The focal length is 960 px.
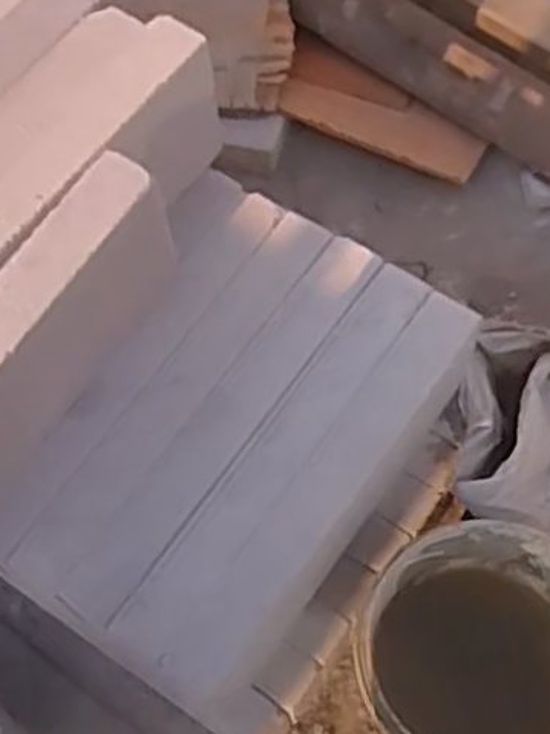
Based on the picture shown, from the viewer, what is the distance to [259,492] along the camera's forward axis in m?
1.140

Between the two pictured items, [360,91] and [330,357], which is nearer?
[330,357]

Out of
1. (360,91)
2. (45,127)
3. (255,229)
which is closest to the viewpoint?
(45,127)

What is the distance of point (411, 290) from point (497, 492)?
0.282 m

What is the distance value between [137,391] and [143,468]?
0.331ft

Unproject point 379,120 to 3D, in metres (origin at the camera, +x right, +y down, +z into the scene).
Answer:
(0.186, -0.429, 1.770)

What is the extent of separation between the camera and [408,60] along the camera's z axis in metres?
1.752

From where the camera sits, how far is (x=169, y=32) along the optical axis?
1.185 metres

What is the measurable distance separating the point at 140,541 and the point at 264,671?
255mm

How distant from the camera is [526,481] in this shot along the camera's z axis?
3.980 feet

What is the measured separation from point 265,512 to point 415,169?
0.846 metres

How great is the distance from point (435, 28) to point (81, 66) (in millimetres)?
784

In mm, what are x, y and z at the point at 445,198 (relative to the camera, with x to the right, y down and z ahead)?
(300, -290, 1738)

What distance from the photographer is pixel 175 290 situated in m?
1.242

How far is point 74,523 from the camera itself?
1124 mm

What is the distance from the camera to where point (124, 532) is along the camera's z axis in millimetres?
1117

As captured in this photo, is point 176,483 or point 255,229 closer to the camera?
point 176,483

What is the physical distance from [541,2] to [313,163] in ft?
1.664

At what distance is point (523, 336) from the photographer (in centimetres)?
142.4

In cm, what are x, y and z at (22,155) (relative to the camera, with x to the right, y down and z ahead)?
(-28.7, -23.5, 113.2)

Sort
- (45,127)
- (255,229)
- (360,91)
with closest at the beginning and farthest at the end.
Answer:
(45,127) < (255,229) < (360,91)

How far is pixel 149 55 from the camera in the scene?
1164mm
